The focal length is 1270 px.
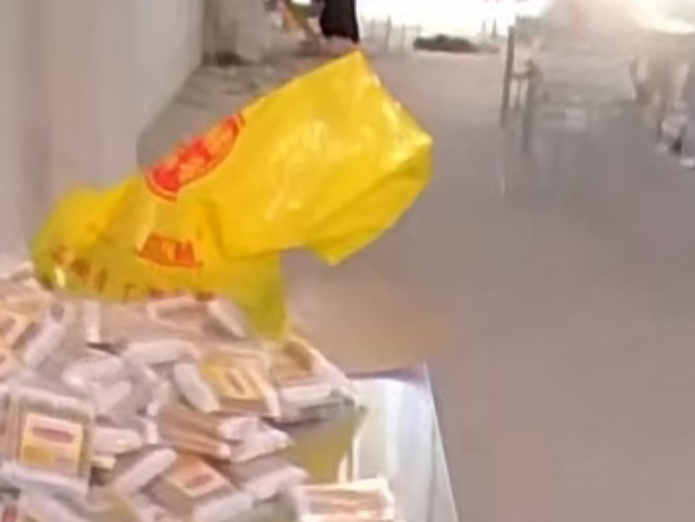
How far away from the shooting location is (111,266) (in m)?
1.323

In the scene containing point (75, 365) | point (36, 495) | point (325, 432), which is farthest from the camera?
point (325, 432)

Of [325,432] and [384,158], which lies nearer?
[325,432]

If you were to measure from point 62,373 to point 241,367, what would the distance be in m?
0.152

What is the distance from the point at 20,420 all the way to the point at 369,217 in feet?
1.758

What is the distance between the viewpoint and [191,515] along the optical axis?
0.924m

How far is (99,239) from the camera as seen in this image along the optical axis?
4.411ft

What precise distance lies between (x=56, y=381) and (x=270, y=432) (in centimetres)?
18.5

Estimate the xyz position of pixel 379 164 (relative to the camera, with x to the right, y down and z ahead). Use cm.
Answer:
(3.3, -10.0, 132.6)

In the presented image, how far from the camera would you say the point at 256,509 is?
0.959 metres

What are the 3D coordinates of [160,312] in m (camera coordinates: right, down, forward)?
(-0.181, 0.050, 1.246)

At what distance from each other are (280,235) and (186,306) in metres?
0.148

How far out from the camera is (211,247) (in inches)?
51.61

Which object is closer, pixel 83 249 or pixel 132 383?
pixel 132 383

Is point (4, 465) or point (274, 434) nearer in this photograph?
point (4, 465)

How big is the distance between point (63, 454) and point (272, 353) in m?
0.370

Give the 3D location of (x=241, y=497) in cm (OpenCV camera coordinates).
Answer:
(-8.1, 18.0, 96.9)

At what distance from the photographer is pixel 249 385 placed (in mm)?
1043

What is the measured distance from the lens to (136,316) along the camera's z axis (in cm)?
113.4

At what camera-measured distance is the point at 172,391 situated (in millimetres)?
1045

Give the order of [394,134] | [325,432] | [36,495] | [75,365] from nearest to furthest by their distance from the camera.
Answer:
[36,495]
[75,365]
[325,432]
[394,134]

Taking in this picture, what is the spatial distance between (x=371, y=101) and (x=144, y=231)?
27.2 cm

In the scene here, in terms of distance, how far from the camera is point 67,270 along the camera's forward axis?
1.364 m
